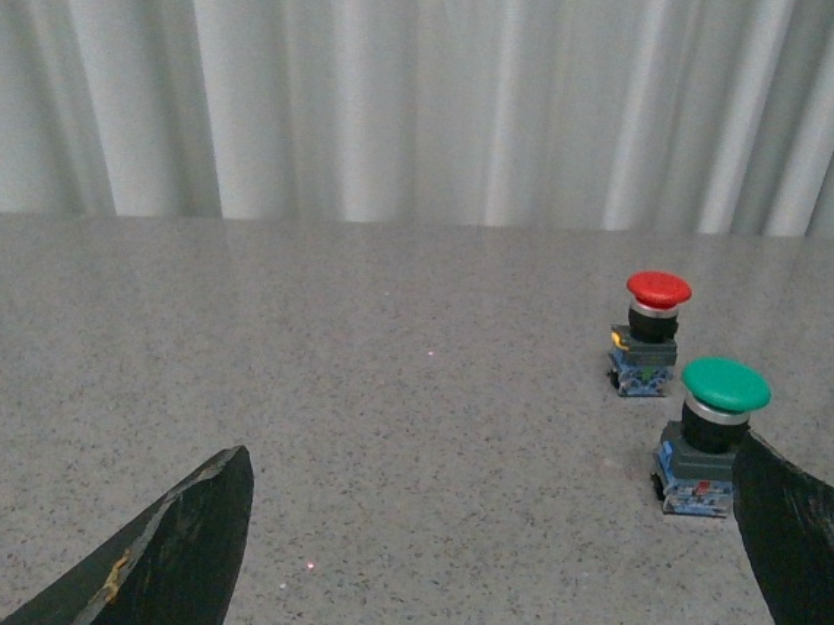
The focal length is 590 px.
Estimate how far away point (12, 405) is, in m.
0.36
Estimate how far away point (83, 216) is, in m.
0.69
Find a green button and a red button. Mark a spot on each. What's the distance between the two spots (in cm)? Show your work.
Green button: at (723, 383), depth ≈ 26.1 cm
Red button: at (657, 291), depth ≈ 34.7 cm
Difference in the image plane ≈ 4.8 cm
Depth difference = 34.7 − 26.1 = 8.6 cm
Total distance = √(difference in the image plane² + depth difference²) = √(4.8² + 8.6²) = 9.8 cm
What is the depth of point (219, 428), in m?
0.34
